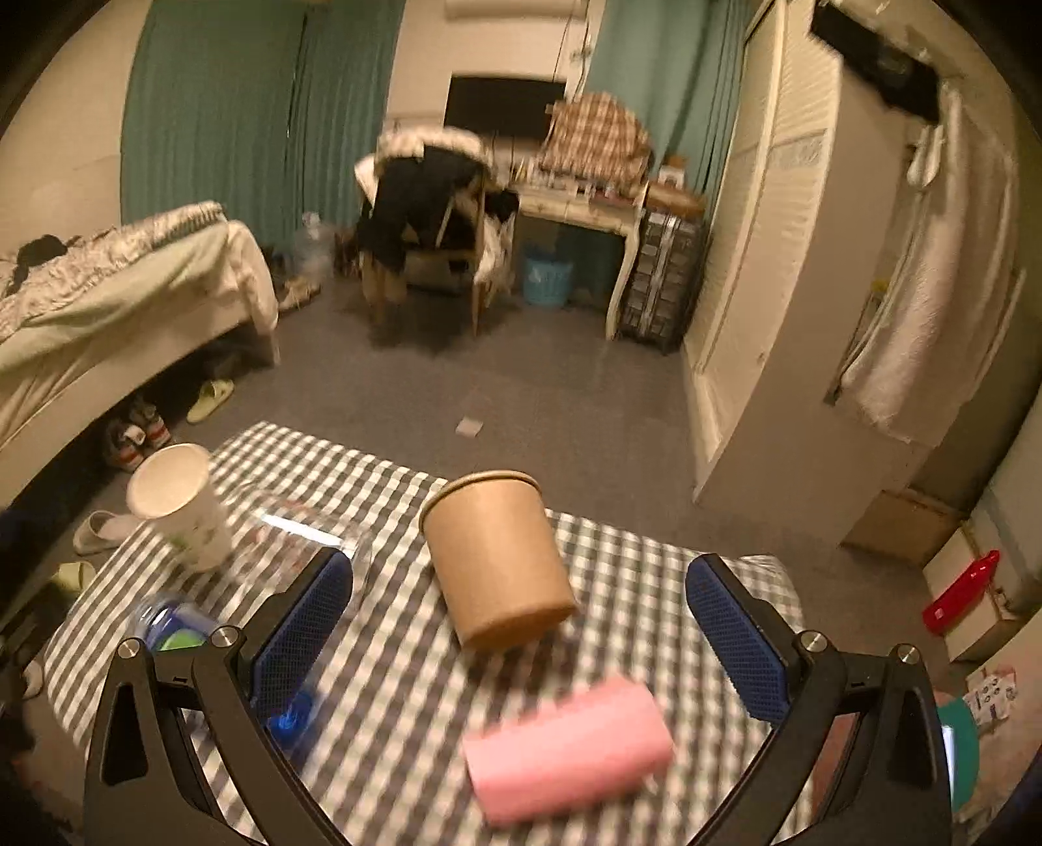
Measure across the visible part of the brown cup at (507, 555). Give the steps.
Physical size ≈ 7.4 cm
Opposite edges: (437, 579), (555, 540)
Size in the image = √((555 − 437)² + (579 − 540)²) = 124 px
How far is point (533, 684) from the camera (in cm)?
21.6
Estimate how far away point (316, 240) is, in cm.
205.9
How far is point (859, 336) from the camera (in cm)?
69.9
